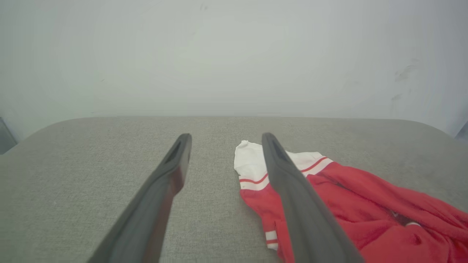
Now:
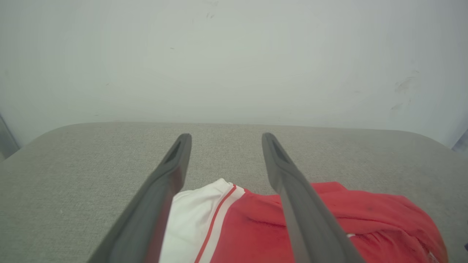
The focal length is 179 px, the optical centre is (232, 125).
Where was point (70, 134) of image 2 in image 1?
[66, 129]
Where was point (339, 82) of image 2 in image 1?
[338, 71]
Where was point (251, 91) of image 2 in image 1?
[249, 83]
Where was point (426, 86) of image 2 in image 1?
[427, 74]
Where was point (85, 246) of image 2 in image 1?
[77, 235]
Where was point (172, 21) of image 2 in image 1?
[166, 12]
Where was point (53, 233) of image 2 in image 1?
[46, 224]
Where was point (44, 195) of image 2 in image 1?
[38, 187]
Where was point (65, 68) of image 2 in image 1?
[60, 63]
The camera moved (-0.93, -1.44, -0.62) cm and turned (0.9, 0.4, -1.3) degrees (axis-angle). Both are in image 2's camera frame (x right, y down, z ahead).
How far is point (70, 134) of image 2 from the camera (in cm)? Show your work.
Match in image 1: (66, 129)
Lens distortion: too large to triangulate
Depth ≈ 38.4 cm
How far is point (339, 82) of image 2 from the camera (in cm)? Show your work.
Match in image 1: (338, 71)
Lens distortion: small
Corrected for the turn = (338, 71) rotated by (-0.9, -0.4, 1.3) degrees = (337, 77)
Disparity in y = 77 − 82 = -5 px, too small to triangulate
Depth ≈ 61.8 cm
